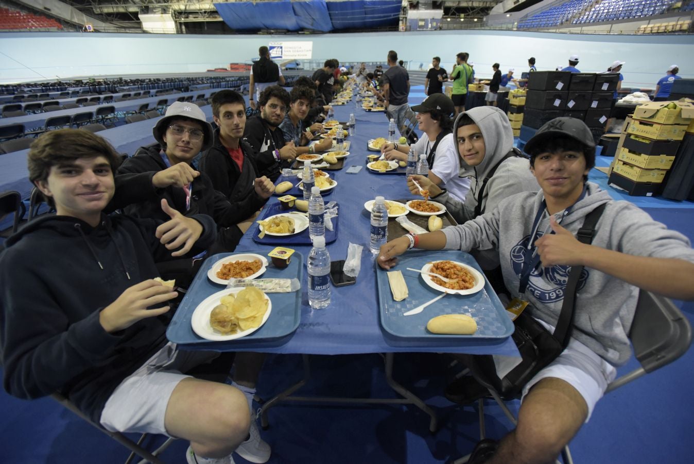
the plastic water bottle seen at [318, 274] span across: 0.061 m.
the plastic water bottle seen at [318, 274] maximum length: 0.205 m.
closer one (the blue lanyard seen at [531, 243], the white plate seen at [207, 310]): The white plate.
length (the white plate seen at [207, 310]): 0.215 m.
